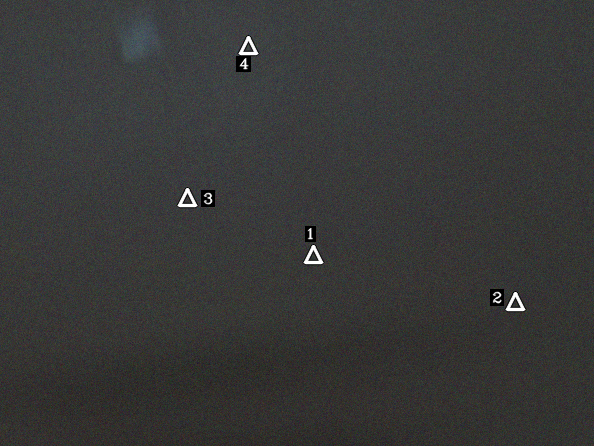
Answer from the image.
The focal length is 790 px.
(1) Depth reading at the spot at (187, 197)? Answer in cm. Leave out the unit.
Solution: 52.1
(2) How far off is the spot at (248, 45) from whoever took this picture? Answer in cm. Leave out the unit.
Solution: 52.1
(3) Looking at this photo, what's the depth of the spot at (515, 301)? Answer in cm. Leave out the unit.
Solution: 54.7
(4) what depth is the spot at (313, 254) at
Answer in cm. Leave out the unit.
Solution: 53.2
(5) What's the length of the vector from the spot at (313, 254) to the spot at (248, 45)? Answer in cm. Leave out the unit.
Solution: 14.1
